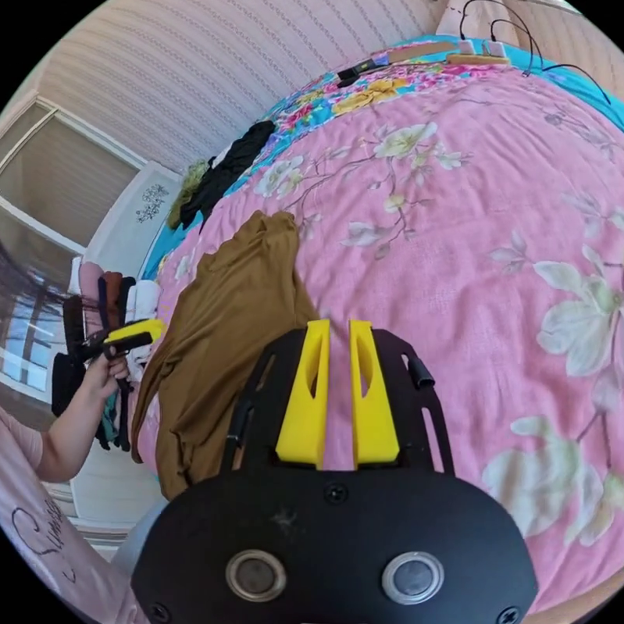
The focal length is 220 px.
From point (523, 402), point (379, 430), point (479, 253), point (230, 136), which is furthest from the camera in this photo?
point (230, 136)

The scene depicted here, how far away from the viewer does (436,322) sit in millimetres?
141

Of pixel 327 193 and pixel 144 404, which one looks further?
pixel 144 404

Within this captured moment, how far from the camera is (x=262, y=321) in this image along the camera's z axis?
0.254 meters

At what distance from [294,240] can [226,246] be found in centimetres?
19.3

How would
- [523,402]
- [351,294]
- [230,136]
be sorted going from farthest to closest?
[230,136] > [351,294] > [523,402]

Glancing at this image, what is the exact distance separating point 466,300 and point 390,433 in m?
0.122

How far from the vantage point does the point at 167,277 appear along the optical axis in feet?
2.154

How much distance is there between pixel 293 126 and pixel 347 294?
67.9cm

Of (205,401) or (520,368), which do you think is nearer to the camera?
(520,368)

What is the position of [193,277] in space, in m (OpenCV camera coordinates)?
(-0.295, -0.086, 0.504)

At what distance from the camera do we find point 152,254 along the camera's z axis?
1.161 metres

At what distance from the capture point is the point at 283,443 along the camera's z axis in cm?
6.1

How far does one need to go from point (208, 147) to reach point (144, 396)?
63.47 inches

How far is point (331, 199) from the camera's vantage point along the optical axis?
10.27 inches

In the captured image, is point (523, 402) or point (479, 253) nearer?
point (523, 402)

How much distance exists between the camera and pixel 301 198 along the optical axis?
0.995 feet

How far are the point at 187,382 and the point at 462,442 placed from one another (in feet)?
1.300

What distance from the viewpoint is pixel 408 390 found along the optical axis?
7.3cm

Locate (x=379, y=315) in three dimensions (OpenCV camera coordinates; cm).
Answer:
(5.4, 0.3, 17.0)

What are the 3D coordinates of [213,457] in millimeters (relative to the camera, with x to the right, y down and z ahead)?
(-133, 186, 236)

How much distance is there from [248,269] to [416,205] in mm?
241

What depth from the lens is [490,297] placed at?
0.123 m
